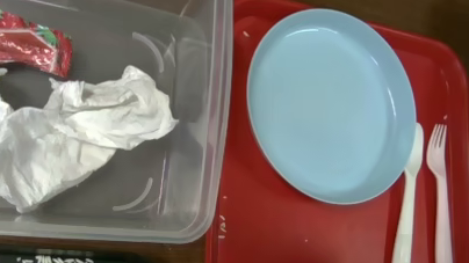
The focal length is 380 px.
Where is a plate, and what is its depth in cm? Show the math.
Location: (330, 100)
Endpoints: (332, 11), (332, 203)
Size in the image = 203 - 11 = 192 px
Actual size: about 18.3 cm
Depth = focal length * actual size / size in the image = 380 * 18.3 / 192 = 36.2 cm
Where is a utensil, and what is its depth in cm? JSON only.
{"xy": [403, 242], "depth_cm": 36.8}
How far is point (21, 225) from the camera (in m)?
0.183
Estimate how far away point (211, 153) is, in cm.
21.3
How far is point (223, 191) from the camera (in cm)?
32.2
